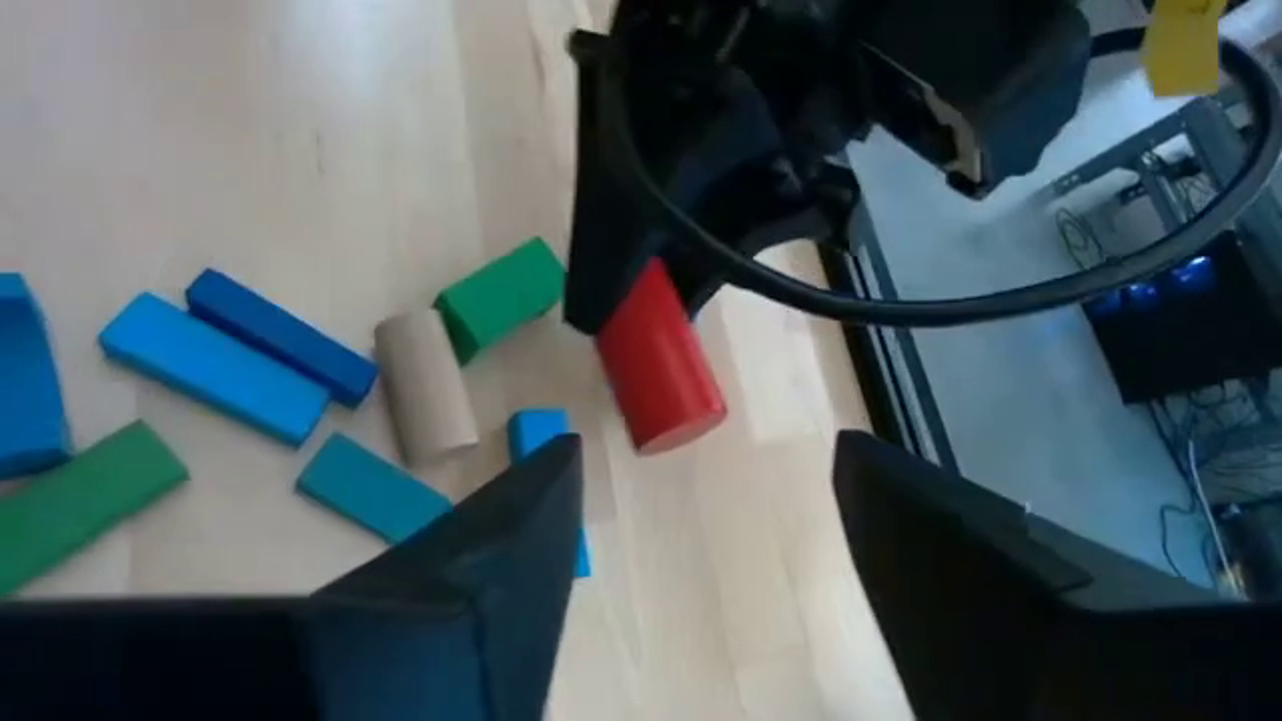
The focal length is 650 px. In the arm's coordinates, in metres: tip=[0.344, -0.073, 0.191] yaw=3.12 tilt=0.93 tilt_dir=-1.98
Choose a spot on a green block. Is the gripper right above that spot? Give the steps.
Green block: at (73, 501)
Where the gripper would land: (444, 600)
Gap right in the image ≈ -0.126 m
Gap up in the image ≈ 0.020 m
Image right, in the arm's axes = (cos(yaw), sin(yaw)) = (cos(3.12), sin(3.12)) = (-1.000, 0.022)
Image up, in the arm's axes = (-sin(yaw), cos(yaw)) = (-0.022, -1.000)
Move = gap right × image right + gap up × image up = -0.126 × (-1.000, 0.022) + 0.020 × (-0.022, -1.000) = (0.126, -0.023) m
New position = tip + move = (0.344, -0.073) + (0.126, -0.023) = (0.470, -0.096) m
Length of the move = √(0.126² + (-0.023)²) = 0.128 m
Lined up (within 0.02 m)? 0.128 ≥ 0.02, so no
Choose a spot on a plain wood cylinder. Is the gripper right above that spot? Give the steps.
Plain wood cylinder: at (433, 419)
Where the gripper would land: (444, 600)
Gap right in the image ≈ -0.019 m
Gap up in the image ≈ 0.066 m
Image right, in the arm's axes = (cos(yaw), sin(yaw)) = (cos(3.12), sin(3.12)) = (-1.000, 0.022)
Image up, in the arm's axes = (-sin(yaw), cos(yaw)) = (-0.022, -1.000)
Move = gap right × image right + gap up × image up = -0.019 × (-1.000, 0.022) + 0.066 × (-0.022, -1.000) = (0.018, -0.066) m
New position = tip + move = (0.344, -0.073) + (0.018, -0.066) = (0.362, -0.139) m
Length of the move = √(0.018² + (-0.066)²) = 0.068 m
Lined up (within 0.02 m)? 0.068 ≥ 0.02, so no
